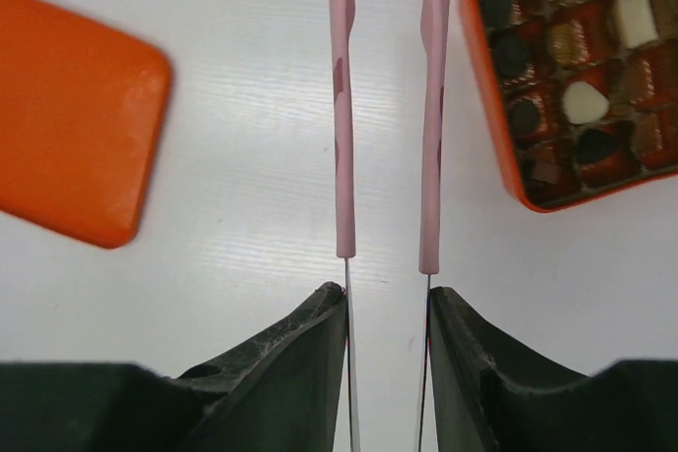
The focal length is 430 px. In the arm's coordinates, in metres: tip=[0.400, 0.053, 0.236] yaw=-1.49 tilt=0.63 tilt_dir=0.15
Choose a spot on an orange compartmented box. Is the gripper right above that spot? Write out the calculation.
Orange compartmented box: at (632, 84)
Where the gripper would land: (404, 192)
Offset right in the image ~ 0.162 m
Offset up in the image ~ 0.086 m
Image right, in the arm's axes = (cos(yaw), sin(yaw)) = (cos(-1.49), sin(-1.49)) = (0.081, -0.997)
Image up, in the arm's axes = (-sin(yaw), cos(yaw)) = (0.997, 0.081)
Move = offset right * image right + offset up * image up = 0.162 * (0.081, -0.997) + 0.086 * (0.997, 0.081) = (0.099, -0.155) m
Goal = tip + move = (0.400, 0.053) + (0.099, -0.155) = (0.499, -0.102) m
Distance to move = sqrt(0.099**2 + (-0.155)**2) = 0.184 m
Lined up (within 0.02 m)? 0.184 >= 0.02, so no
